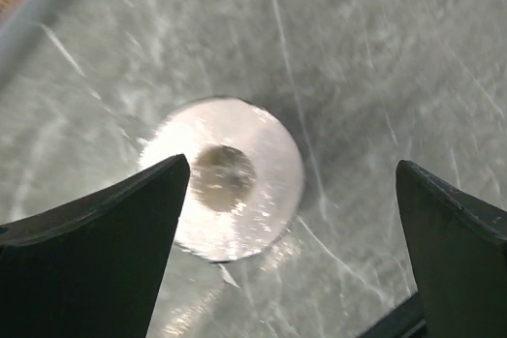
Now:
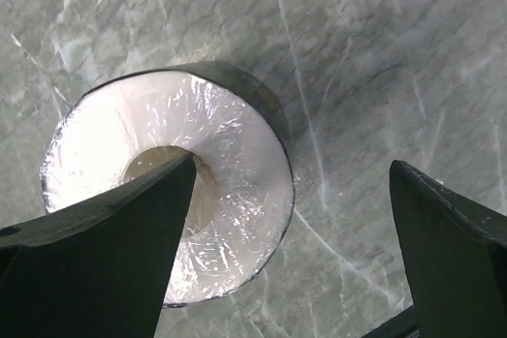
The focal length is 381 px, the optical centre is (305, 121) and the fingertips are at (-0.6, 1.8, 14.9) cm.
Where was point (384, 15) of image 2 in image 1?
[361, 71]
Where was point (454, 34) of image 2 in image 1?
[413, 82]
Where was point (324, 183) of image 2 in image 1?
[323, 198]
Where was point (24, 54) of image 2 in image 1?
[100, 104]
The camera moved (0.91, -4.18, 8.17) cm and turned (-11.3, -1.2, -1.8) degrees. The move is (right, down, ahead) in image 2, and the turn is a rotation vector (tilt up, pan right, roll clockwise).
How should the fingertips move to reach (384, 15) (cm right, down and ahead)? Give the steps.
Same point in image 1: (361, 71)
Lens distortion: small
Corrected for the turn = (361, 71) rotated by (11.3, 1.2, 1.8) degrees = (375, -7)
Disparity in y = -7 − 15 = -22 px
Pixels from centre = -7 − 121 = -128 px
Depth = (focal length × move down − pixels from centre × move ahead) ÷ disparity = (381 × (-4.18) − (-128) × 8.17) ÷ (-22) = (-1592.58 − (-1045.76)) ÷ (-22) = -546.82 ÷ (-22) = 24.9 cm
Right of the camera = (x − centre x) × depth ÷ focal length = (384 − 305) × 24.9 ÷ 381 = 5.2 cm
Down from the camera = (y − centre y) × depth ÷ focal length = (15 − 121) × 24.9 ÷ 381 = -6.9 cm
Offset = (right, down, depth) − fingertips = (5.2, -6.9, 24.9) − (-0.6, 1.8, 14.9) = (5.8, -8.7, 10.0) cm
Between the fingers? no
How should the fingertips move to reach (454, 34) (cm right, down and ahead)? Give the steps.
Same point in image 1: (413, 82)
Lens distortion: small
Corrected for the turn = (413, 82) rotated by (11.3, 1.2, 1.8) degrees = (429, 7)
Disparity in y = 7 − 34 = -27 px
Pixels from centre = 7 − 121 = -114 px
Depth = (focal length × move down − pixels from centre × move ahead) ÷ disparity = (381 × (-4.18) − (-114) × 8.17) ÷ (-27) = (-1592.58 − (-931.38)) ÷ (-27) = -661.2 ÷ (-27) = 24.5 cm
Right of the camera = (x − centre x) × depth ÷ focal length = (454 − 305) × 24.5 ÷ 381 = 9.6 cm
Down from the camera = (y − centre y) × depth ÷ focal length = (34 − 121) × 24.5 ÷ 381 = -5.6 cm
Offset = (right, down, depth) − fingertips = (9.6, -5.6, 24.5) − (-0.6, 1.8, 14.9) = (10.2, -7.4, 9.6) cm
Between the fingers? no
